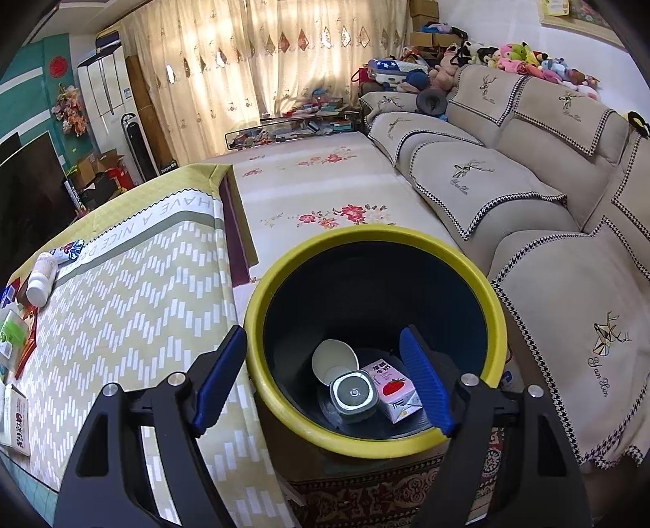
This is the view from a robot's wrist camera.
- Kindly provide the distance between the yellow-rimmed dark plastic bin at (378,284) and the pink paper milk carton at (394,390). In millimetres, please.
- 140 mm
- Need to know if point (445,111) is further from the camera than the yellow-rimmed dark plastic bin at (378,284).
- yes
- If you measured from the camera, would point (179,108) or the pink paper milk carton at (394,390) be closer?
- the pink paper milk carton at (394,390)
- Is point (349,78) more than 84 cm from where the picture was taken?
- yes
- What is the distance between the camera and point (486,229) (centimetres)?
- 65.8 cm
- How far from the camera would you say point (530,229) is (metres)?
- 0.582 m
